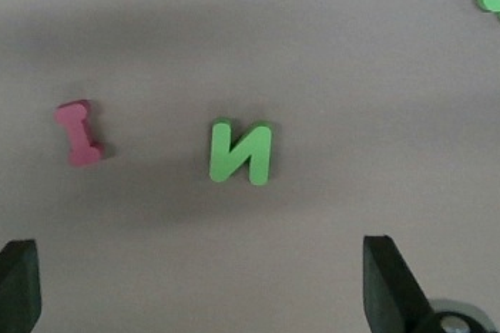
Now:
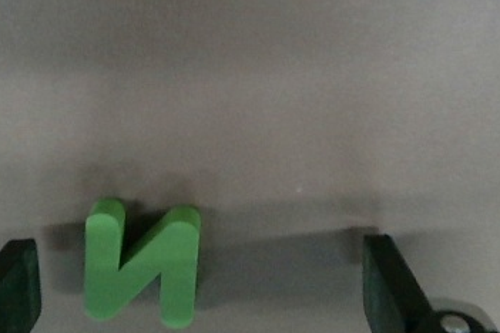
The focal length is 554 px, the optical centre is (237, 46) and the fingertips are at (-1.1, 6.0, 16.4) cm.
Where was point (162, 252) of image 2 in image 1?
[252, 143]
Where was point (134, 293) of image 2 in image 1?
[236, 166]
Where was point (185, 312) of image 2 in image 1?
[264, 177]
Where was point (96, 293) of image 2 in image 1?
[216, 166]
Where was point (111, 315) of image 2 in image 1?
[224, 178]
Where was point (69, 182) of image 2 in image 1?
[201, 109]
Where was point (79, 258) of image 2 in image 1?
[205, 150]
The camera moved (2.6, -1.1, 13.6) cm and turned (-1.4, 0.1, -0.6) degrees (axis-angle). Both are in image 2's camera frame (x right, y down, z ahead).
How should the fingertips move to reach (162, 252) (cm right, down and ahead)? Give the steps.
In image 1: (252, 143)
Lens distortion: small
With the camera's turn undone = (252, 143) rotated by (1.4, -0.1, 0.6) degrees = (250, 129)
Disparity in y = 129 - 252 = -123 px
Pixels from centre = 129 - 46 = 83 px
Depth = (focal length * move down - pixels from centre * move ahead) / disparity = (554 * (-1.1) - 83 * 13.6) / (-123) = (-609.4 - 1128.8) / (-123) = -1738.2 / (-123) = 14.1 cm
Right of the camera = (x - centre x) * depth / focal length = (162 - 237) * 14.1 / 554 = -1.9 cm
Down from the camera = (y - centre y) * depth / focal length = (252 - 46) * 14.1 / 554 = 5.2 cm
From the fingertips = (right, down, depth) - fingertips = (-1.9, 5.2, 14.1) - (-1.1, 6.0, 16.4) = (-0.8, -0.8, -2.3) cm
Would the fingertips close on that exact spot? yes
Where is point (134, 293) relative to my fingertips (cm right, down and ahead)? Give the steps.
In image 1: (236, 166)
Lens distortion: small
With the camera's turn undone = (236, 166) rotated by (1.4, -0.1, 0.6) degrees = (234, 152)
Disparity in y = 152 - 293 = -141 px
Pixels from centre = 152 - 46 = 106 px
Depth = (focal length * move down - pixels from centre * move ahead) / disparity = (554 * (-1.1) - 106 * 13.6) / (-141) = (-609.4 - 1441.6) / (-141) = -2051 / (-141) = 14.5 cm
Right of the camera = (x - centre x) * depth / focal length = (134 - 237) * 14.5 / 554 = -2.7 cm
Down from the camera = (y - centre y) * depth / focal length = (293 - 46) * 14.5 / 554 = 6.5 cm
From the fingertips = (right, down, depth) - fingertips = (-2.7, 6.5, 14.5) - (-1.1, 6.0, 16.4) = (-1.6, 0.5, -1.9) cm
Would the fingertips close on that exact spot? yes
